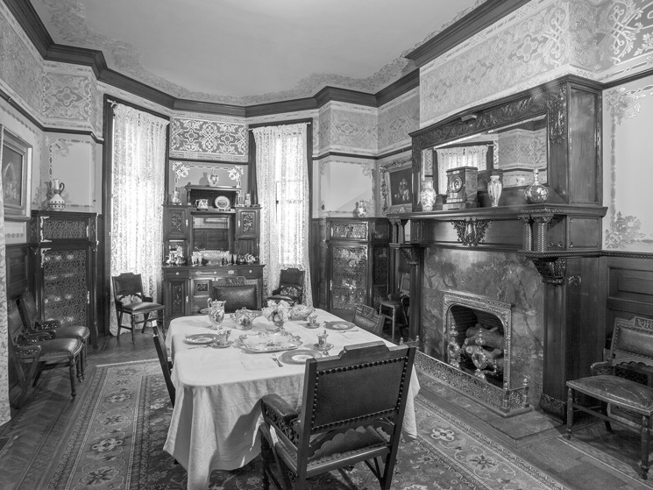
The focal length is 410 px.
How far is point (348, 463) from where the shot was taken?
88.0 inches

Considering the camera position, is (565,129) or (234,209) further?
(234,209)

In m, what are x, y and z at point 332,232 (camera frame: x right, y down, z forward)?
(0.11, -0.22, 7.40)

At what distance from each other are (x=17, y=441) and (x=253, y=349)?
209 cm

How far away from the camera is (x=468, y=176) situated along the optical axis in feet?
15.0

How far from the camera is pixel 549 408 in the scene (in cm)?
368

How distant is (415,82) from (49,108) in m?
5.39

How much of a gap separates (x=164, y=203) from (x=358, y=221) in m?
3.47

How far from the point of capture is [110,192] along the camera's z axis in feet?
21.8

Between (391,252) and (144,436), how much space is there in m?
4.98

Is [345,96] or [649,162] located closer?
[649,162]

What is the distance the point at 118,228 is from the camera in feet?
22.2

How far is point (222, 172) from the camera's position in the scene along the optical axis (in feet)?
26.8

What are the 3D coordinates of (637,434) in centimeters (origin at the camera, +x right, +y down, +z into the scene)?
(257, 157, 339)

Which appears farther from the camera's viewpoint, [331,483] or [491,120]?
[491,120]

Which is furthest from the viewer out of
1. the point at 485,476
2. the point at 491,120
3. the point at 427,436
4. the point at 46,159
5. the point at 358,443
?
the point at 46,159

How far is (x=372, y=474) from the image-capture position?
2823 millimetres

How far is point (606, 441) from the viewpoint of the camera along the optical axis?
3.32 meters

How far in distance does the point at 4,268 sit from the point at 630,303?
17.6 feet

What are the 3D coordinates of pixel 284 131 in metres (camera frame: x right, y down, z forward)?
(-0.82, -2.21, 8.04)

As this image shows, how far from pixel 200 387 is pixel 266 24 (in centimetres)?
457

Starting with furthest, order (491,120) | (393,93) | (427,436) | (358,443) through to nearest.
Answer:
1. (393,93)
2. (491,120)
3. (427,436)
4. (358,443)

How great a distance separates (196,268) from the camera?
7184 millimetres
